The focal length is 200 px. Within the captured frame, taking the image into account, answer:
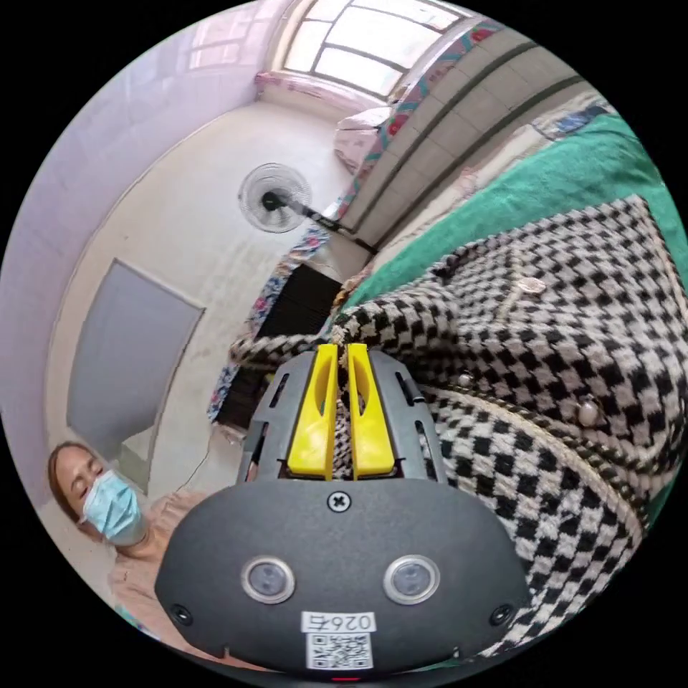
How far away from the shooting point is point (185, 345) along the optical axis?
1.250 metres

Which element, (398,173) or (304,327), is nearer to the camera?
(398,173)

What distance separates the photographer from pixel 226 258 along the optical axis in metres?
1.389

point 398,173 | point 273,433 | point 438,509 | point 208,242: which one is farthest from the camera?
point 208,242

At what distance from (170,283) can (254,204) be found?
93.0 cm

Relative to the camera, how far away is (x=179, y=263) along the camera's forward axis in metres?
1.223

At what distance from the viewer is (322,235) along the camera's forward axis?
5.063ft

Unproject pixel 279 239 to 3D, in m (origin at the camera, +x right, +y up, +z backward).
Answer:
(-0.579, 0.950, -1.540)

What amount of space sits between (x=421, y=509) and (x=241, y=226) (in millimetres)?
1995

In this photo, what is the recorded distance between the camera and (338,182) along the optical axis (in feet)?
5.798

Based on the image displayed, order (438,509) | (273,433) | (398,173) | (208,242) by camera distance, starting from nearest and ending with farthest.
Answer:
1. (438,509)
2. (273,433)
3. (398,173)
4. (208,242)

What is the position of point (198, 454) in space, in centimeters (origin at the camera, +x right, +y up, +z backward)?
(-120.7, -85.2, -125.5)

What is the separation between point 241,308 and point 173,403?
0.942 m

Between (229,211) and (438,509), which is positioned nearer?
(438,509)

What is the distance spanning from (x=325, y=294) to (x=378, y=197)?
81.7cm

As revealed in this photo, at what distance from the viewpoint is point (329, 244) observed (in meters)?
1.593

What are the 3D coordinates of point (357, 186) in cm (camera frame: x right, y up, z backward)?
(7.2, 113.4, -114.5)

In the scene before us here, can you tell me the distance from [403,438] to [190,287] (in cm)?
181.7

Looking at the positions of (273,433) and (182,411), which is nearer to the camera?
(273,433)

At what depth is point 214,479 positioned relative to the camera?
1.278 m

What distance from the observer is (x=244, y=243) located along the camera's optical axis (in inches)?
56.64

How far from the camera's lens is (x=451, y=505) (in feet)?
0.135

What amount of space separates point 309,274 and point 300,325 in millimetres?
404
